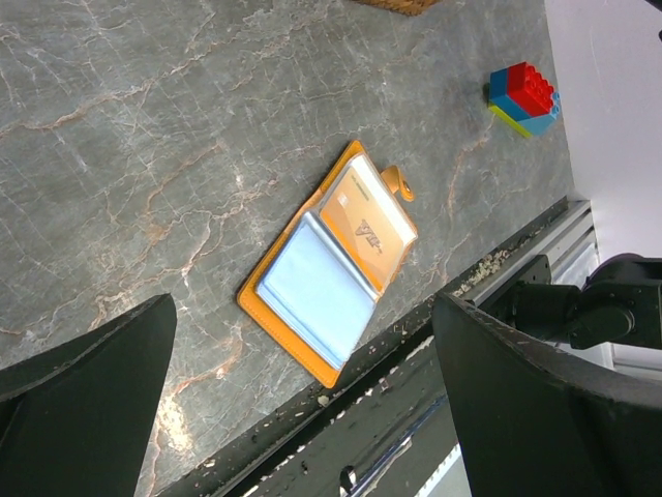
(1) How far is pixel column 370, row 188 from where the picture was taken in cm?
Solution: 34.8
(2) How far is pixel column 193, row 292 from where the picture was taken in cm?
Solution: 25.6
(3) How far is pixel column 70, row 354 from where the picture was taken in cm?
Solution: 9.0
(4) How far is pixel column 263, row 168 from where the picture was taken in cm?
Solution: 29.3
